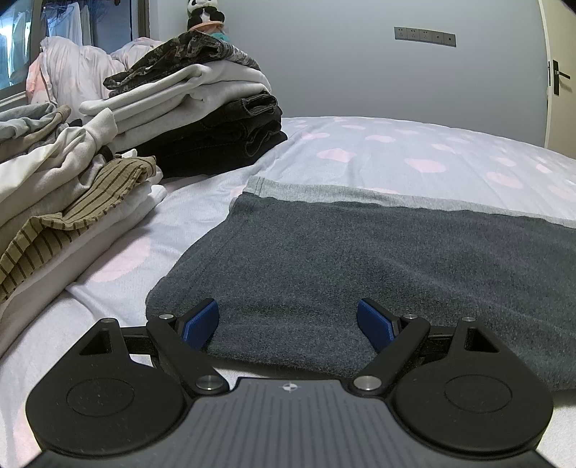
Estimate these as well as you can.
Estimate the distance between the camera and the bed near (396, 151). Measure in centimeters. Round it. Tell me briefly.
About 45 centimeters from the camera.

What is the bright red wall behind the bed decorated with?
The wall behind the bed is grey, not bright red, and it has only a small grey panel on it.

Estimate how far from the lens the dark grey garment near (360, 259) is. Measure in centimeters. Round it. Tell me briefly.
Around 19 centimeters.

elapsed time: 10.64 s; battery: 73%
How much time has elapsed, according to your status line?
10.64 s

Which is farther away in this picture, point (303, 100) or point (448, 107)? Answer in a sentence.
It's point (303, 100).

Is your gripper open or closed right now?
It is open.

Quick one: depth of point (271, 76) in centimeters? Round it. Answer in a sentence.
Point (271, 76) sits about 165 centimeters away.

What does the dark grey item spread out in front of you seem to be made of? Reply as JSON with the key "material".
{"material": "fabric"}

